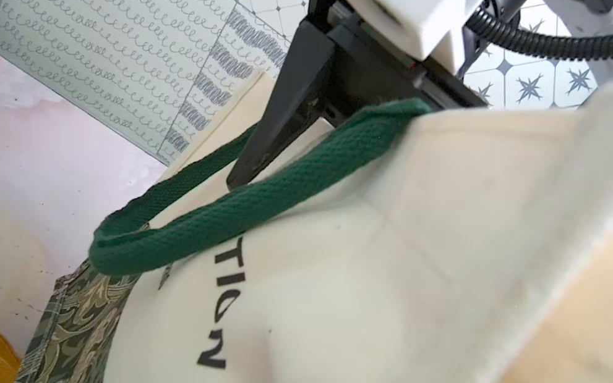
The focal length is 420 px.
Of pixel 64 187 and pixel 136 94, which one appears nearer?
pixel 64 187

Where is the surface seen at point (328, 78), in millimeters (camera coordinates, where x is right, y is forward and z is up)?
(11, 204, 51)

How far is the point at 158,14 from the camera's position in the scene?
0.667m

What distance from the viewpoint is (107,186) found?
544 millimetres

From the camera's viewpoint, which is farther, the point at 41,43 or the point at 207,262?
the point at 41,43

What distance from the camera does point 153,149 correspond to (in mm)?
757

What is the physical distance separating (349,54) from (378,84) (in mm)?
19

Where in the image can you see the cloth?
(356,315)

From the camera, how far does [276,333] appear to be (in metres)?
0.099

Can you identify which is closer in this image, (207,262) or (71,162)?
(207,262)

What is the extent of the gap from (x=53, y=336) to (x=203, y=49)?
0.541 metres

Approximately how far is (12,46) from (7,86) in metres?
0.172

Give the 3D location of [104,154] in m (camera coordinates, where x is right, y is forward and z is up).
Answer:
(-0.290, 0.593, 0.050)

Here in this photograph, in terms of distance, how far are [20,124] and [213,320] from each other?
545 mm

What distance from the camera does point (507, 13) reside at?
229mm

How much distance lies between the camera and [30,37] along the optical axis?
0.687 meters

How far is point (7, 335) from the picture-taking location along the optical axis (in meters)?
0.325

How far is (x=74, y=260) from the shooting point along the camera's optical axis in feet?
1.379
